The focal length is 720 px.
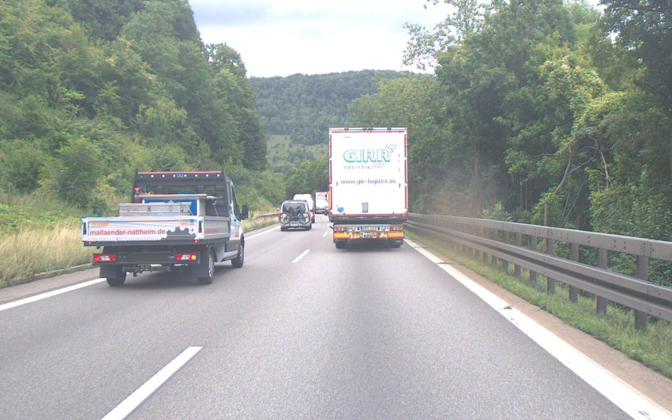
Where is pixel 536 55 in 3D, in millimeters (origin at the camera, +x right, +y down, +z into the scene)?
(9472, -6982, 33656)

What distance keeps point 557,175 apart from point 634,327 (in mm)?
22179

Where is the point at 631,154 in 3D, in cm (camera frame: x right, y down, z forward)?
(921, -165, 2198)

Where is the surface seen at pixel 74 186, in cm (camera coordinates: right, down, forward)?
(-1089, -92, 3076)

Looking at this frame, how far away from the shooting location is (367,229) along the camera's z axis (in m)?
23.3

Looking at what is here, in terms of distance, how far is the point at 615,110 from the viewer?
87.7 ft

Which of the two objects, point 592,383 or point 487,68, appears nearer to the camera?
point 592,383

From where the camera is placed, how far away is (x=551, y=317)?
33.0 ft

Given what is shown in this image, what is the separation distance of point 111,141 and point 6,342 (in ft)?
249

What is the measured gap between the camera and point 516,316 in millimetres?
9984

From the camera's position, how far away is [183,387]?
6271 millimetres

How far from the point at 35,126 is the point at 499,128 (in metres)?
46.0

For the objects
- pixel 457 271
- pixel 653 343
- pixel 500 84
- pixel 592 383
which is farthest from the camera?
pixel 500 84

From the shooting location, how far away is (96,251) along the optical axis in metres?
12.4

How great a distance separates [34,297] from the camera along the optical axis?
12987 mm

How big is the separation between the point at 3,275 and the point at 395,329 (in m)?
8.84

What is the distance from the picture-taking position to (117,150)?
80.2 meters

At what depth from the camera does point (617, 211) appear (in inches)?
854

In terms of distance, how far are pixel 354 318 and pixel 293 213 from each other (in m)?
35.7

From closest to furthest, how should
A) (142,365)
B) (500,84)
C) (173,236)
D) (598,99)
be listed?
(142,365) < (173,236) < (598,99) < (500,84)

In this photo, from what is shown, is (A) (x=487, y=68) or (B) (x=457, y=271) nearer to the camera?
(B) (x=457, y=271)

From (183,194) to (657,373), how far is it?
10.6 m

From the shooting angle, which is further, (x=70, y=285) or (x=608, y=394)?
(x=70, y=285)
